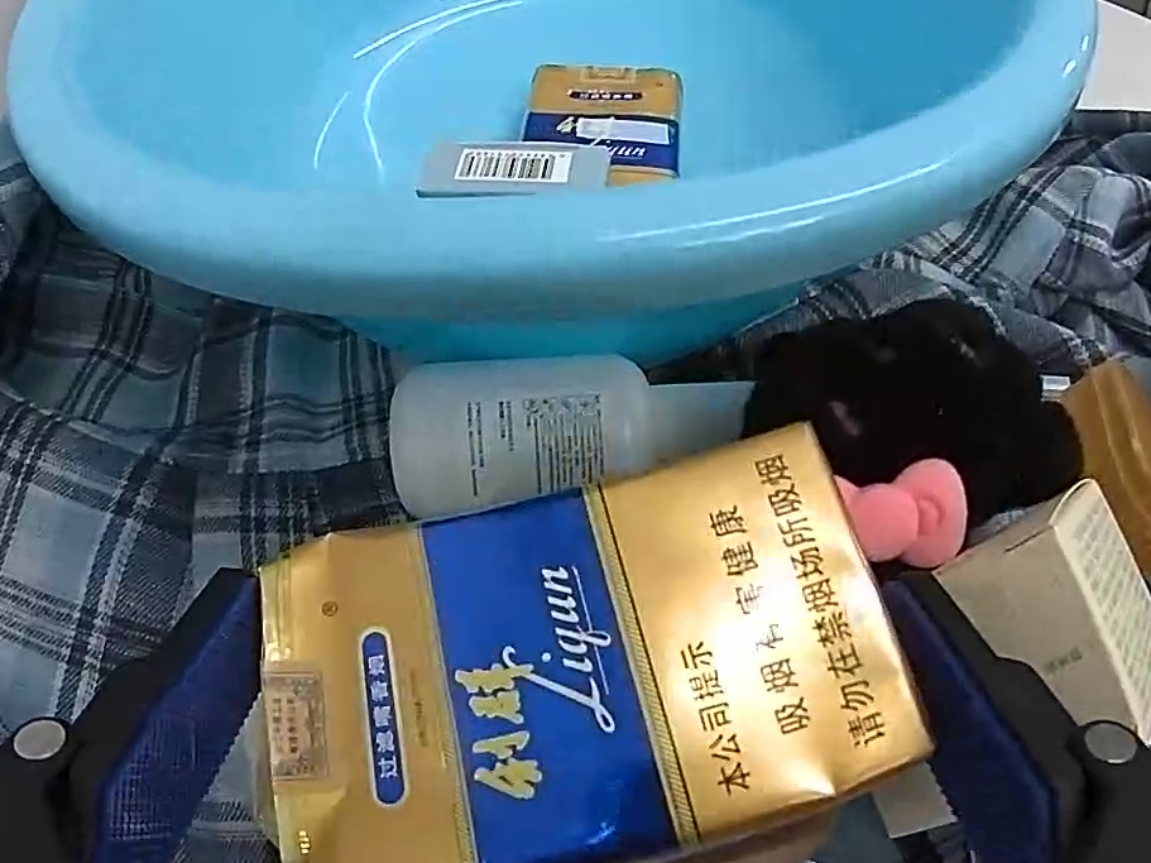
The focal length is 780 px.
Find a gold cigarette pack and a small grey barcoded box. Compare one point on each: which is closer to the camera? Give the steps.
Gold cigarette pack: at (605, 110), depth ~ 25.4 cm
Small grey barcoded box: at (514, 167), depth ~ 18.6 cm
Compare the depths: 18.6 < 25.4
Closer to the camera: small grey barcoded box
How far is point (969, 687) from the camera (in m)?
0.08
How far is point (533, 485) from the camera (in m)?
0.17
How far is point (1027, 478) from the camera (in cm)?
12.7
